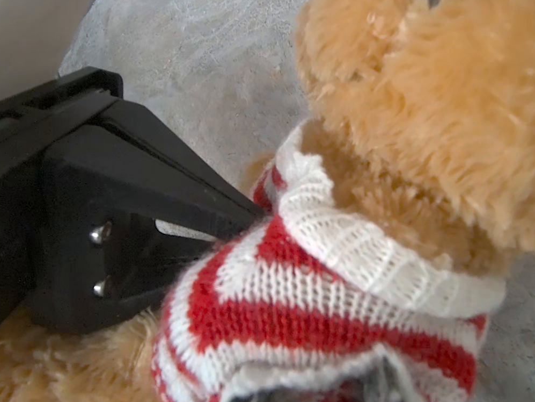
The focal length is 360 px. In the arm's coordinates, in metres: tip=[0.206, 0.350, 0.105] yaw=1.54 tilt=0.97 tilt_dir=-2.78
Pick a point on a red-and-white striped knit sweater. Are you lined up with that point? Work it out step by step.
Red-and-white striped knit sweater: pixel (314, 299)
Spot straight below the gripper: (401, 360)
Offset right in the image ~ 0.012 m (as if seen from straight overhead; perspective puts the point's pixel left of the landing spot)
Offset up in the image ~ 0.017 m
Image right, in the arm's axes = (cos(yaw), sin(yaw)) = (cos(1.54), sin(1.54)) = (0.031, 1.000)
Image up, in the arm's axes = (-sin(yaw), cos(yaw)) = (-1.000, 0.031)
Move = offset right * image right + offset up * image up = 0.012 * (0.031, 1.000) + 0.017 * (-1.000, 0.031) = (-0.017, 0.013) m
Goal = tip + move = (0.206, 0.350) + (-0.017, 0.013) = (0.189, 0.363) m
Distance to move = sqrt((-0.017)**2 + 0.013**2) = 0.021 m
Lined up (within 0.02 m)? 0.021 >= 0.02, so no
